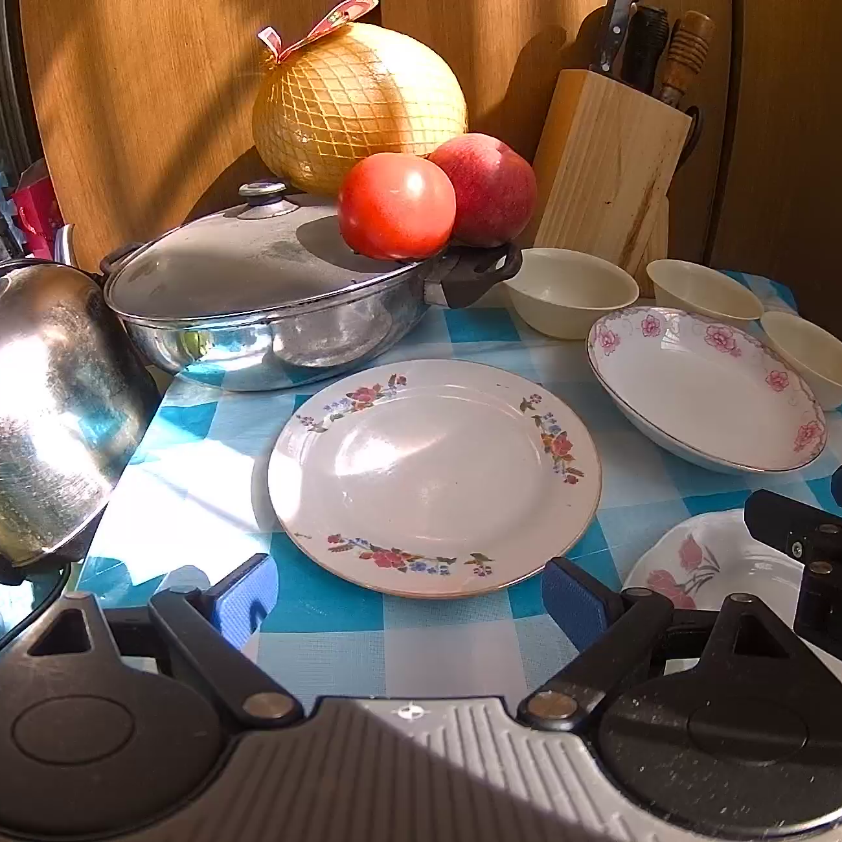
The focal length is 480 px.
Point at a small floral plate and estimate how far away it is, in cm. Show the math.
Pixel: (435, 477)
Edges: (267, 479), (602, 479)
Size in pixels = 602 - 267 = 335 px
Actual size ~ 17.1 cm
Distance = focal length * actual size / size in pixels = 480 * 17.1 / 335 = 24.5 cm
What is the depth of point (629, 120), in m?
0.30
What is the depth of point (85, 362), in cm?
26.4
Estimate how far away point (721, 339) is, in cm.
31.8
